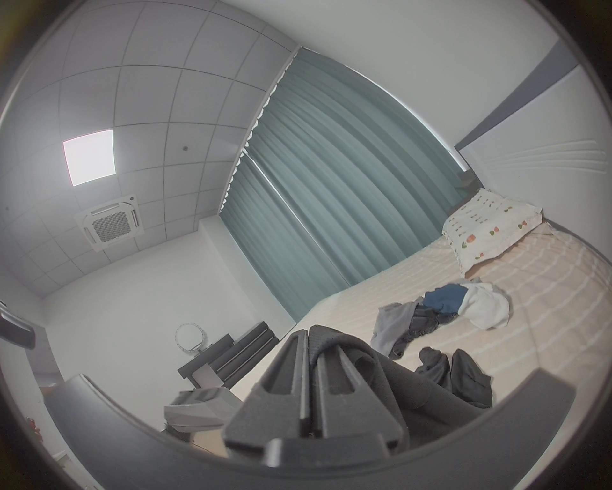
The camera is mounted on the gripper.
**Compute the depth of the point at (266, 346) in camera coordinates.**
In camera coordinates, the point at (266, 346) has a depth of 258 cm.

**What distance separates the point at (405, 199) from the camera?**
The distance between the camera and the point at (405, 199) comes out to 138 cm.

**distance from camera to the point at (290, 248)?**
The camera depth at the point at (290, 248) is 244 cm.

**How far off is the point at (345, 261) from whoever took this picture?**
From the viewpoint of this photo, the point at (345, 261) is 199 cm away.

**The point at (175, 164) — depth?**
The image puts the point at (175, 164) at a depth of 170 cm.

